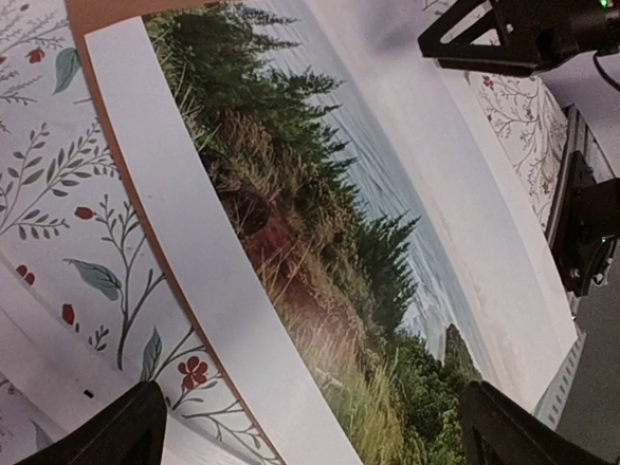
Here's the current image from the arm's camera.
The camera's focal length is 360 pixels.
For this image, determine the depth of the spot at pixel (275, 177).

approximately 7.7 inches

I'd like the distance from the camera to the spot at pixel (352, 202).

approximately 8.4 inches

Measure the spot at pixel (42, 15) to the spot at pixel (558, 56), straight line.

approximately 12.6 inches

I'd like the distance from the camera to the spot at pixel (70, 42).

approximately 6.3 inches

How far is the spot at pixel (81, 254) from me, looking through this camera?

approximately 5.8 inches

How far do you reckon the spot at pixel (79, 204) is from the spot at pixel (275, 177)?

approximately 4.1 inches

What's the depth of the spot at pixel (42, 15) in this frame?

approximately 6.0 inches

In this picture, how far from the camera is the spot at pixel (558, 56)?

approximately 6.5 inches

